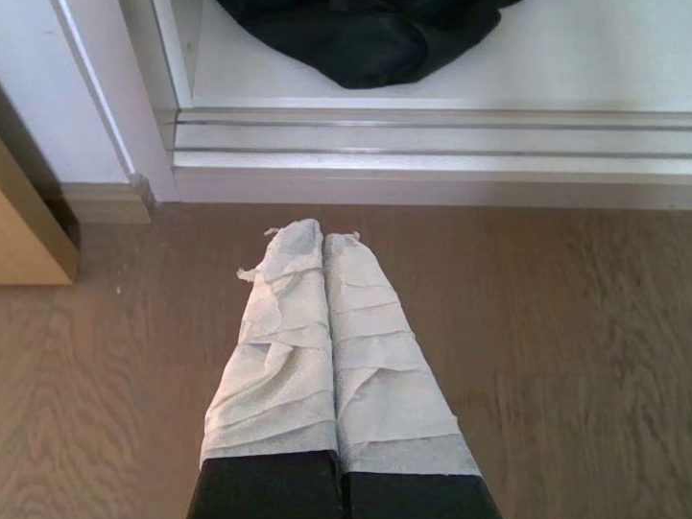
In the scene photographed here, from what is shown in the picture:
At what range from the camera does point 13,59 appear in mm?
518

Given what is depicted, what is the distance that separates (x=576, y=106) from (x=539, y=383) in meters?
0.342

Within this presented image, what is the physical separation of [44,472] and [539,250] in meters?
0.627

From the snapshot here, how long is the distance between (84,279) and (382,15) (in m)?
0.463

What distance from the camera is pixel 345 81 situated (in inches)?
29.81

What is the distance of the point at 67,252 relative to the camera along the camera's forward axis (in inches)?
26.68

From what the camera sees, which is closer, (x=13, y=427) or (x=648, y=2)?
(x=13, y=427)

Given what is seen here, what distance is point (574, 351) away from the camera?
0.740 metres

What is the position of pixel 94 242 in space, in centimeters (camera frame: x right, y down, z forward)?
(-31.5, -2.2, 74.6)

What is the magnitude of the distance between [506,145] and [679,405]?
1.129 feet

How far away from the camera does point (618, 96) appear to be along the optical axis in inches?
32.11

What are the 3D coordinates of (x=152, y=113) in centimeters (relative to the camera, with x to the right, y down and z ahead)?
(-20.0, -15.1, 62.3)

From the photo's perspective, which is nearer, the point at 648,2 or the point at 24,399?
the point at 24,399

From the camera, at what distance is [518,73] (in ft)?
2.683

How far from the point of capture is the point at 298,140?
2.477ft

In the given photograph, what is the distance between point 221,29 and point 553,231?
498 mm

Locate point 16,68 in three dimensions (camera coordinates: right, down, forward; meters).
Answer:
(-0.296, -0.173, 0.528)

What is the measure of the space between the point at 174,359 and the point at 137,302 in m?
0.085

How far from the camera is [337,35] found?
72.7 centimetres

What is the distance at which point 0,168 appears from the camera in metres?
0.507
